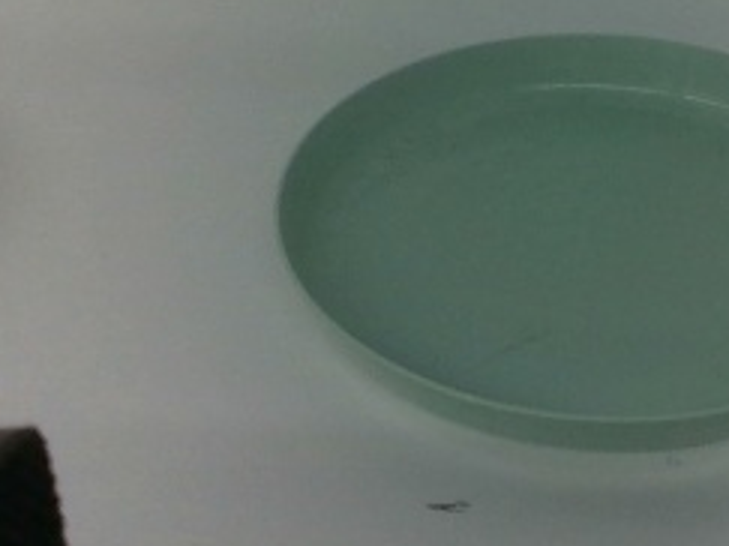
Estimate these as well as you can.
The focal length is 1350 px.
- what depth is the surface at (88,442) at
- That's 35.1 centimeters.
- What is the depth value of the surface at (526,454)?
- The surface at (526,454) sits about 34.1 centimeters away.
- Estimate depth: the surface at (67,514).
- It's about 33.4 centimeters away.
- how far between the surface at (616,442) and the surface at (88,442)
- About 13.1 centimeters.
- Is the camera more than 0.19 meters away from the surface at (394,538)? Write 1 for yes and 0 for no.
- 1
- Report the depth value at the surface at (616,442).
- Looks like 33.7 centimeters.
